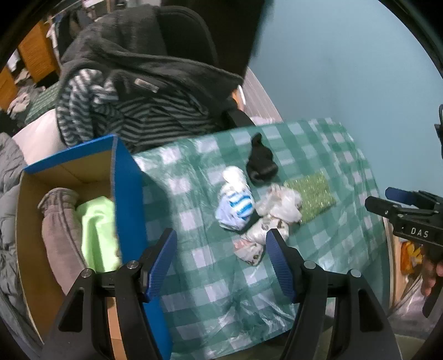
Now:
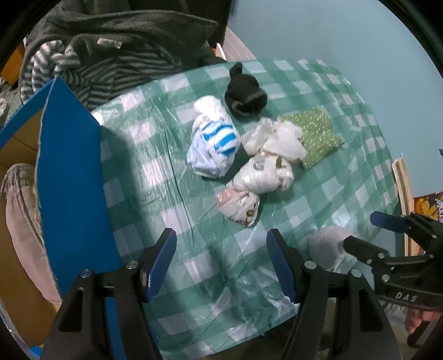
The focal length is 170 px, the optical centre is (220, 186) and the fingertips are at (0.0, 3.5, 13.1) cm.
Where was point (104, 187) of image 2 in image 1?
[146, 225]
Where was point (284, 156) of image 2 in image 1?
[284, 220]
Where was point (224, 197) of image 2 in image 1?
[239, 245]
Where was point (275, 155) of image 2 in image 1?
[277, 219]
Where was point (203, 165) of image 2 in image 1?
[227, 222]
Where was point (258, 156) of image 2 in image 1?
[266, 218]
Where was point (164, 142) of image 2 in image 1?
[197, 197]
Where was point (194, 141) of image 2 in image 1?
[222, 203]
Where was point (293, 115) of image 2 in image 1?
[297, 180]
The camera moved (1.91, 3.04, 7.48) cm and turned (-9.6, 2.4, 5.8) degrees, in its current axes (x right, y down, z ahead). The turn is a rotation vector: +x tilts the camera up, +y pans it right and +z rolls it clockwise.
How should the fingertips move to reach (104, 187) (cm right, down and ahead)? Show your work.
Same point in image 1: (146, 225)
Lens distortion: too large to triangulate
Estimated depth ≈ 17.2 cm
Right of the camera ≈ -14.2 cm
Down from the camera ≈ 0.1 cm
From the fingertips = (right, down, depth) - fingertips = (-14.2, 0.1, 17.2) - (0.0, 3.5, 13.1) = (-14.2, -3.4, 4.1) cm
If I closed now, would that point be between the fingertips? no
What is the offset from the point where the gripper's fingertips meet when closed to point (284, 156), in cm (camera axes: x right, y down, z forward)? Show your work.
Same point in image 1: (284, 220)
Lens distortion: too large to triangulate
Estimated depth ≈ 16.1 cm
Right of the camera ≈ 6.4 cm
Down from the camera ≈ -3.0 cm
From the fingertips = (right, down, depth) - fingertips = (6.4, -3.0, 16.1) - (0.0, 3.5, 13.1) = (6.4, -6.5, 3.0) cm
If I closed now, would that point be between the fingertips? no
